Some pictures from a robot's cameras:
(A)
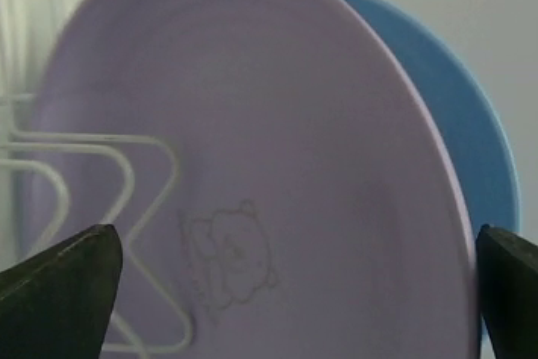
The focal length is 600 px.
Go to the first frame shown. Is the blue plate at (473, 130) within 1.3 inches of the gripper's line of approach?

No.

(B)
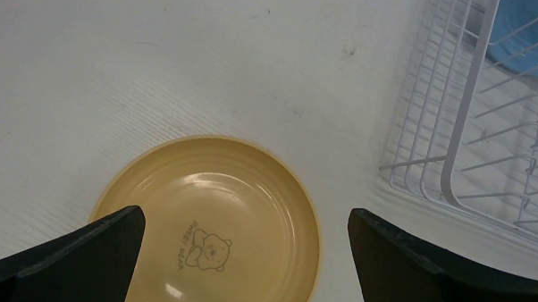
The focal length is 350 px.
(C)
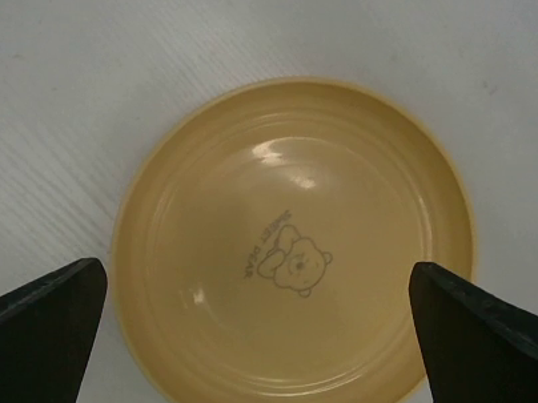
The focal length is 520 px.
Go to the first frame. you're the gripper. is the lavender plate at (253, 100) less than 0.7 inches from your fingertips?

No.

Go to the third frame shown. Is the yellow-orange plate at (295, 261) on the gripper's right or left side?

Right.

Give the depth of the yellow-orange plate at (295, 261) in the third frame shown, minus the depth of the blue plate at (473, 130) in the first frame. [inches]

3.0 inches.

